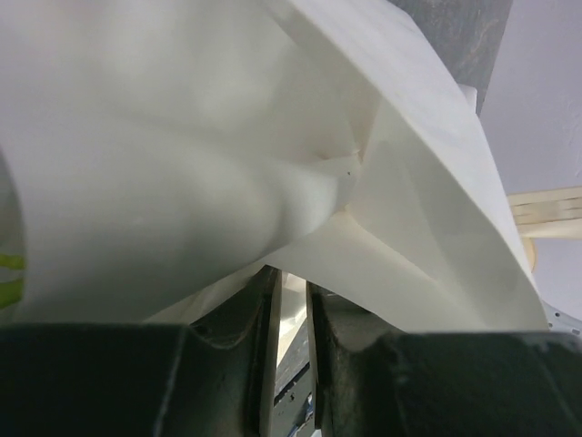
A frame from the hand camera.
Q: Determine whether the point at <216, 336> is positioned farther from the camera than the point at <502, 55>. Answer in JSON.
A: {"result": false}
Q: Looking at this photo, is the point at <245, 340> or the point at <505, 17> farther from where the picture was taken? Answer in JSON.
A: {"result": "point at <505, 17>"}
Q: How far off is the point at <475, 66> from whoever took this picture? Use cm. Answer in JSON.
A: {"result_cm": 50.7}
Q: What's the camera's distance to the point at <255, 379>? Use cm. Answer in JSON.
A: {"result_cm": 6.7}
Q: How far does the camera sit from the point at <515, 137>? Use cm. Answer in JSON.
A: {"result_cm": 68.0}
Q: Give me the direct distance from the point at <475, 66> to the point at <505, 17>. Use cm. Answer in JSON.
A: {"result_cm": 16.4}
